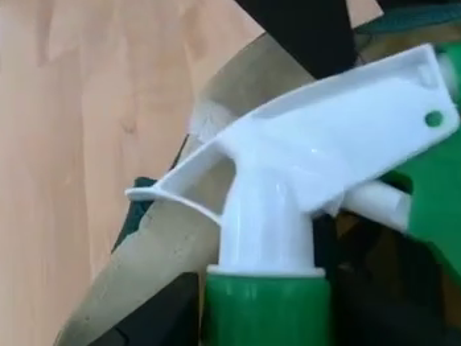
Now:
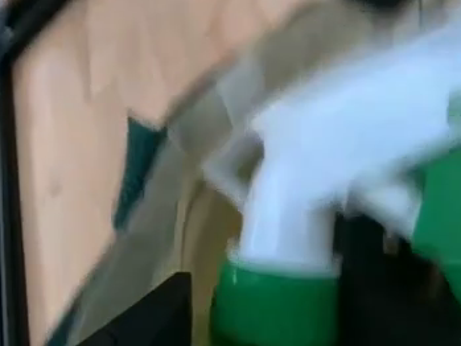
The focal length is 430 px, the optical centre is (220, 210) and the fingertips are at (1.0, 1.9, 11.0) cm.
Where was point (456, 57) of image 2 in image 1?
[423, 79]
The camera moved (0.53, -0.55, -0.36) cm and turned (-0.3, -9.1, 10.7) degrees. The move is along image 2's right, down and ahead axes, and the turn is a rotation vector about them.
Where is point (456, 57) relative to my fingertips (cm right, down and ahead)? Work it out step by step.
Same point in image 1: (423, 79)
Lens distortion: small
With the camera's turn undone = (423, 79) rotated by (0.3, 9.1, -10.7) degrees = (482, 19)
Parallax in y = 19 - 57 = -38 px
Pixels from centre = 19 - 210 = -191 px
Depth = (focal length * move down - pixels from centre * move ahead) / parallax = (430 * (-0.55) - (-191) * (-0.36)) / (-38) = (-236.5 - 68.76) / (-38) = -305.26 / (-38) = 8.0 cm
Right of the camera = (x - centre x) * depth / focal length = (456 - 220) * 8.0 / 430 = 4.4 cm
Down from the camera = (y - centre y) * depth / focal length = (57 - 210) * 8.0 / 430 = -2.8 cm
Offset = (right, down, depth) - fingertips = (4.4, -2.8, 8.0) - (1.0, 1.9, 11.0) = (3.4, -4.7, -3.0) cm
Between the fingers? no
